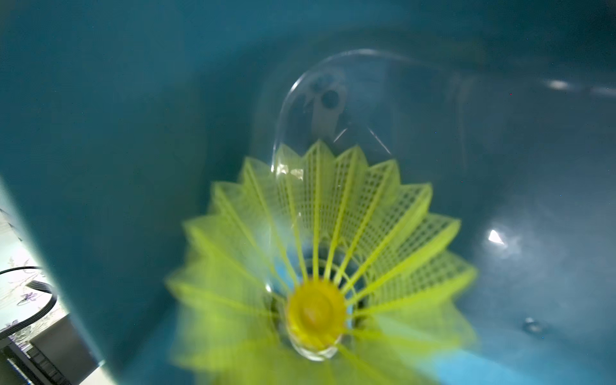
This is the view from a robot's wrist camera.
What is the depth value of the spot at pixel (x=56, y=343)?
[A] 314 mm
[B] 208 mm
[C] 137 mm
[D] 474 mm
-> B
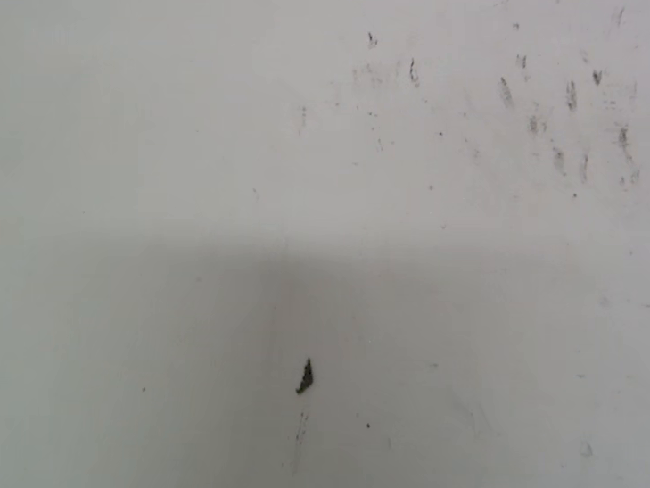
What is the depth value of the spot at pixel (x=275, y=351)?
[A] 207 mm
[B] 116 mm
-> A
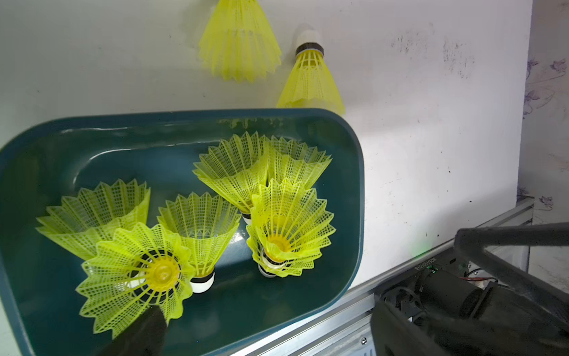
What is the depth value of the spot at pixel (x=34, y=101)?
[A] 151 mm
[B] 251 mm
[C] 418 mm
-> A
